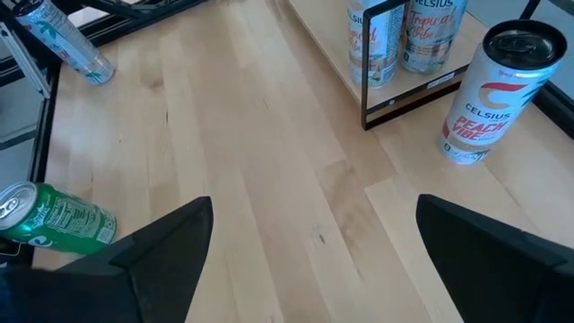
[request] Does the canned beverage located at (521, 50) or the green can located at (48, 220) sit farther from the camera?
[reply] green can
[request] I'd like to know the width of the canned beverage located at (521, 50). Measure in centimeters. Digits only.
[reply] 5.7
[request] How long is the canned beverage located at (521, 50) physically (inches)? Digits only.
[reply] 6.2
